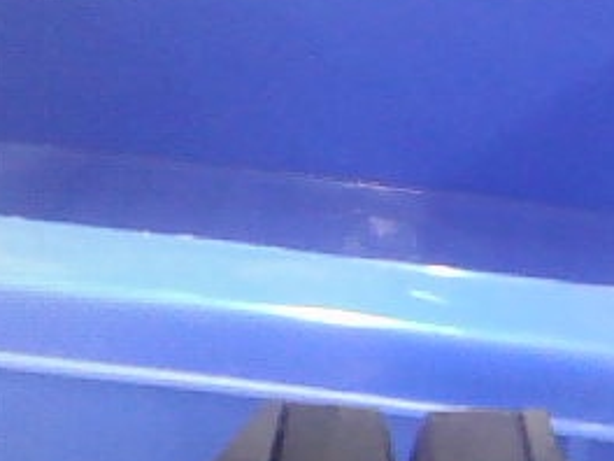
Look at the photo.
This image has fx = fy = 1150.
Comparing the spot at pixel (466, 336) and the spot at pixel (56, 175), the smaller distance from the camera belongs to the spot at pixel (466, 336).
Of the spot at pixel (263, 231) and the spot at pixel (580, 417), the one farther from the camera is the spot at pixel (263, 231).
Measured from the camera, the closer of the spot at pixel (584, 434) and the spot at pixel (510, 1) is the spot at pixel (584, 434).
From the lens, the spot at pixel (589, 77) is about 46.2 cm away.
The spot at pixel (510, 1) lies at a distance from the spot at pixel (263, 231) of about 14.2 cm.
